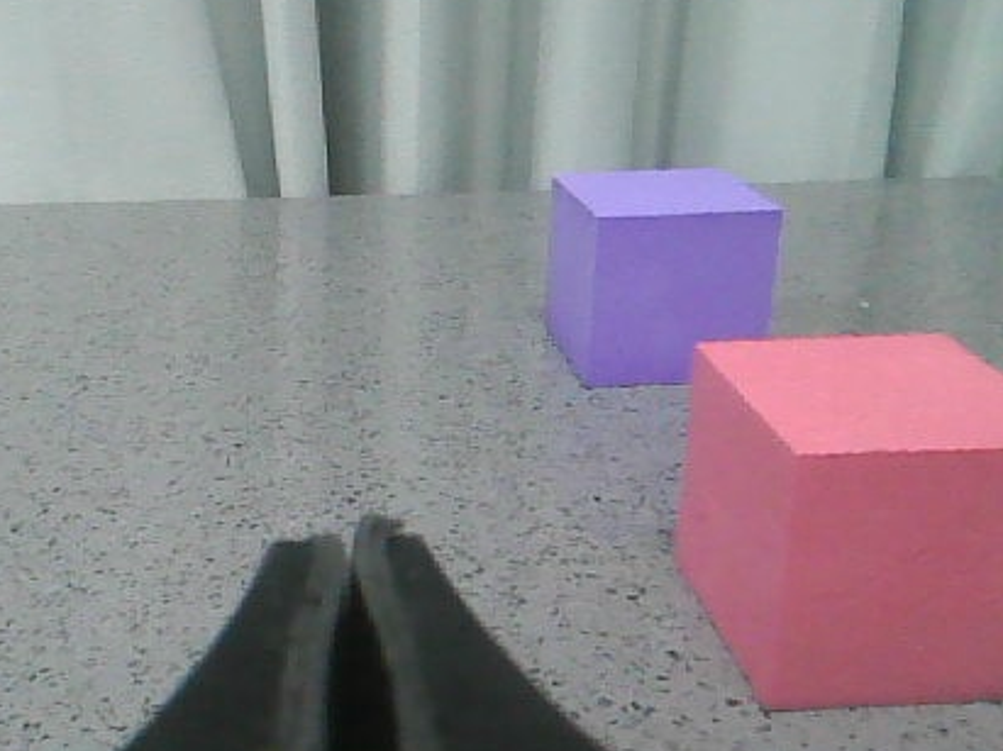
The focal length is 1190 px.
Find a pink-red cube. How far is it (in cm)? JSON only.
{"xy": [887, 501], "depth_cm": 23.0}
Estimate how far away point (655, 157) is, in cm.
69.2
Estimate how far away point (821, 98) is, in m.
0.654
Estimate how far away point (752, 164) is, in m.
0.678
